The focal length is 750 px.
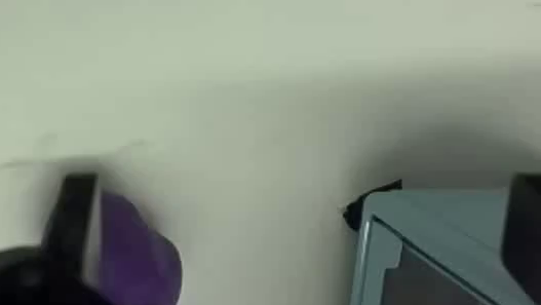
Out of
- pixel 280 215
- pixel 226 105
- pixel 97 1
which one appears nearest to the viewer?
pixel 97 1

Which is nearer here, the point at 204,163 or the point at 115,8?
the point at 115,8

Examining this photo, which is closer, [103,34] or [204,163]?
[103,34]

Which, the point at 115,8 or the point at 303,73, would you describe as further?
the point at 303,73

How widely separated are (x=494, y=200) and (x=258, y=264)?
0.145 metres

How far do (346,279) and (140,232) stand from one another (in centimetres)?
16.9

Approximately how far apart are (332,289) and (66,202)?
1.266 ft

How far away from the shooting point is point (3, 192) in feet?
1.319

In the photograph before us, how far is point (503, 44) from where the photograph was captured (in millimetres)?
507

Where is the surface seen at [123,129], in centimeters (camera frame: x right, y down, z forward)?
(-8.3, -1.3, 42.0)

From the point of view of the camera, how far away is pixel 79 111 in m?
0.407

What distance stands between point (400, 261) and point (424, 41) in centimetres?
13.9

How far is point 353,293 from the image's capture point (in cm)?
47.8

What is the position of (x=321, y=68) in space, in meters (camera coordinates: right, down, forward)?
(0.029, -0.051, 0.459)

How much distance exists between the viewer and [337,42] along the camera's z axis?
0.459 meters

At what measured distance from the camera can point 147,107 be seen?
42.2 cm

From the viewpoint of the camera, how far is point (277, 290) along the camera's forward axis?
492mm

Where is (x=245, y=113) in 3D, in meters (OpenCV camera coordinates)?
(-0.015, -0.023, 0.448)

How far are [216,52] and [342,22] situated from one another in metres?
0.080

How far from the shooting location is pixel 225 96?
1.442 ft

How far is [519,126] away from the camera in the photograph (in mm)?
530

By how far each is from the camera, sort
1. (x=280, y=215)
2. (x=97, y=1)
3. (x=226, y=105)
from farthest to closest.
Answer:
1. (x=280, y=215)
2. (x=226, y=105)
3. (x=97, y=1)

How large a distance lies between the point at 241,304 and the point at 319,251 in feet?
0.198
